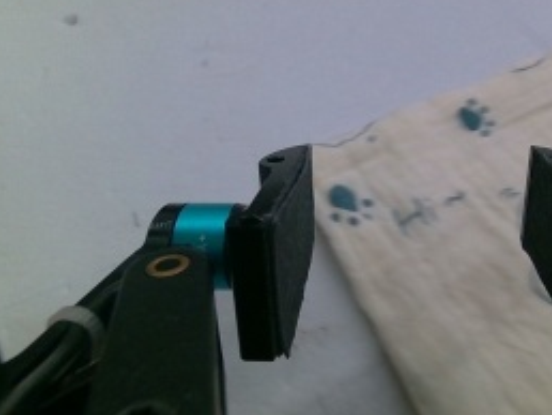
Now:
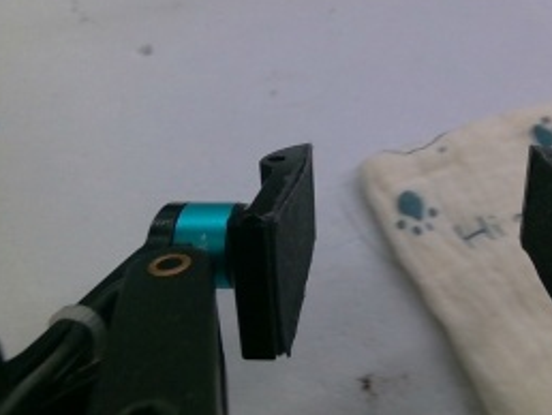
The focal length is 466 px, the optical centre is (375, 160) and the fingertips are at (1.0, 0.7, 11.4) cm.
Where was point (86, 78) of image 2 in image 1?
[5, 46]
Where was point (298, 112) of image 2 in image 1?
[233, 91]
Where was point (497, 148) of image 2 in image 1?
[426, 133]
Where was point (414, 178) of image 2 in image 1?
[344, 170]
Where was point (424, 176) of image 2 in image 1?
[355, 168]
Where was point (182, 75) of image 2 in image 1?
[111, 47]
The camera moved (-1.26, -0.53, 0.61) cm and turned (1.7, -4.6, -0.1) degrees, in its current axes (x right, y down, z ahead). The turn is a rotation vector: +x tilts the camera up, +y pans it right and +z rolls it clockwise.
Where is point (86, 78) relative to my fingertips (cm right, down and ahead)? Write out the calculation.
In image 1: (5, 46)
Lens distortion: small, but the parallax is too slight for a reliable depth
Estimated depth ≈ 17.8 cm
Right of the camera = (x - centre x) * depth / focal length = (86 - 375) * 17.8 / 466 = -11.0 cm
Down from the camera = (y - centre y) * depth / focal length = (78 - 160) * 17.8 / 466 = -3.1 cm
From the fingertips = (right, down, depth) - fingertips = (-11.0, -3.1, 17.8) - (1.0, 0.7, 11.4) = (-12.0, -3.8, 6.4) cm
Is that point where the fingertips would close? no
